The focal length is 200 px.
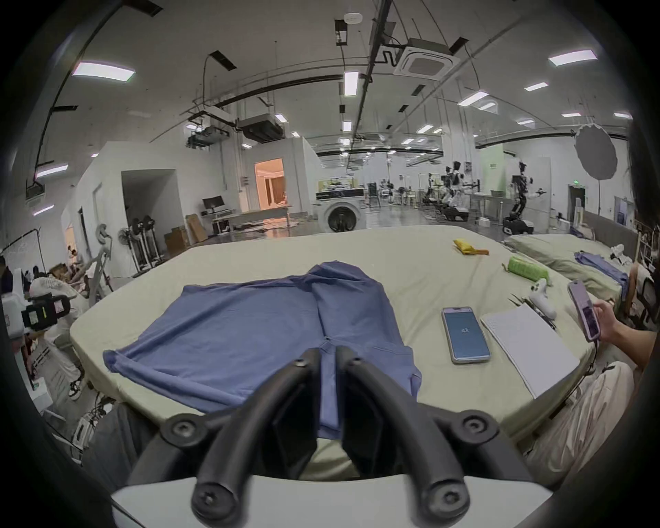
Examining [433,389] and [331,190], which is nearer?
[433,389]

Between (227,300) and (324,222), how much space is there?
77.68 inches

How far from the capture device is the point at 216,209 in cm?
571.7

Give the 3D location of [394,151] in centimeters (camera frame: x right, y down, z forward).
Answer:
(281.8, -501.7, 741.8)

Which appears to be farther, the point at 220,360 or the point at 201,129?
the point at 201,129

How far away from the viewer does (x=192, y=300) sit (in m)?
0.512

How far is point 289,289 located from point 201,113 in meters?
5.923

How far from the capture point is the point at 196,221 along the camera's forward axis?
496.4 centimetres

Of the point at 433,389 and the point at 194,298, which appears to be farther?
the point at 194,298

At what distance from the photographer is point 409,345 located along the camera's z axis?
1.020 ft

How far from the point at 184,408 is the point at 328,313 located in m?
0.335

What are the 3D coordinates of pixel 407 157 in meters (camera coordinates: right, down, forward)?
(3.445, -4.740, 7.428)

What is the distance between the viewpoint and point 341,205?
89.03 inches

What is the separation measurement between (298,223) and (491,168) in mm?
5957

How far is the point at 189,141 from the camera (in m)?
4.510

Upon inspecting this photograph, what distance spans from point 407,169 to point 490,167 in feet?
13.847

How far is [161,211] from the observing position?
439.3cm

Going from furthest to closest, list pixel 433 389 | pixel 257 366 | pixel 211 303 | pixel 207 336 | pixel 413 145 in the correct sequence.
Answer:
pixel 413 145 > pixel 211 303 > pixel 207 336 > pixel 257 366 > pixel 433 389

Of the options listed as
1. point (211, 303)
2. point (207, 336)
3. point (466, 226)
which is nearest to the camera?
point (207, 336)

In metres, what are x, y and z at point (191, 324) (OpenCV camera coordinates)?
(-0.352, 0.151, 0.399)

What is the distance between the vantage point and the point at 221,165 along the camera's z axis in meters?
5.840

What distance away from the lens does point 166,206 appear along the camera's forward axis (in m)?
4.359

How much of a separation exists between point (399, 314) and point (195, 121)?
275.67 inches
